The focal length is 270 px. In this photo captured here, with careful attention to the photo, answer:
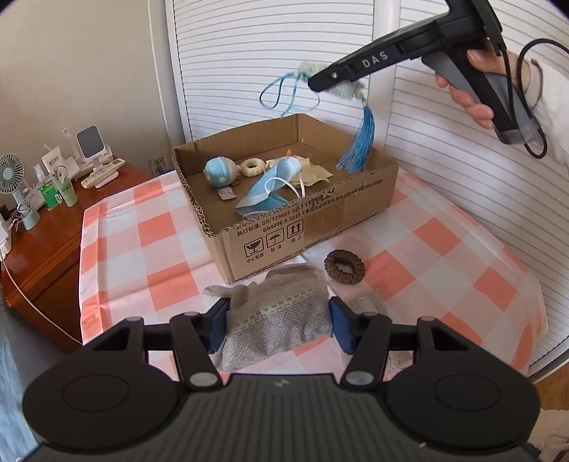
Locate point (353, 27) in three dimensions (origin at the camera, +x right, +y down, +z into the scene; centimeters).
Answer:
(15.0, -43.9, 40.5)

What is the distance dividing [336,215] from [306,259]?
63 millimetres

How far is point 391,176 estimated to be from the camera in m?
0.315

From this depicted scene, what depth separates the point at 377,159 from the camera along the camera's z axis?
13.43 inches

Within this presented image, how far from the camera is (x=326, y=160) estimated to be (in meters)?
0.439

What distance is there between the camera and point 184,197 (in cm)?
40.6

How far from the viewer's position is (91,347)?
65mm

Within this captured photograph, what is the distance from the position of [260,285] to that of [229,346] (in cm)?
3.9

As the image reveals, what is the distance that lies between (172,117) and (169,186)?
2.177 feet

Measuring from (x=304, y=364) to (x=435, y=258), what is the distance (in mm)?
212

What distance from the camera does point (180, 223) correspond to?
0.363 meters

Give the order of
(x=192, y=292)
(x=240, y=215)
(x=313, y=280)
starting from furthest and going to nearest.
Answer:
(x=240, y=215) → (x=192, y=292) → (x=313, y=280)

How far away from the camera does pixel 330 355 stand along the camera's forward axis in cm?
22.6

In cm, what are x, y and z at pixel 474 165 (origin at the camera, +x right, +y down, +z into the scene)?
(37.7, -14.3, 40.2)

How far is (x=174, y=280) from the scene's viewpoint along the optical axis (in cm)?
29.0

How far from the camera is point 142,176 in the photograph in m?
0.584

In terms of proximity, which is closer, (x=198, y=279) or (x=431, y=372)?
(x=431, y=372)

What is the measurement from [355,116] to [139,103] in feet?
2.494

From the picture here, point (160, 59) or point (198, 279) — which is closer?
point (198, 279)

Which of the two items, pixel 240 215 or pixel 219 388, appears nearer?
pixel 219 388

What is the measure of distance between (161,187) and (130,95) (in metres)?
0.619

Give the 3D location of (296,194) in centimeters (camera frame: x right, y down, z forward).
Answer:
(2.1, -6.2, 36.4)

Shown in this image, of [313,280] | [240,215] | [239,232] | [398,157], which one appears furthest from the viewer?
[398,157]
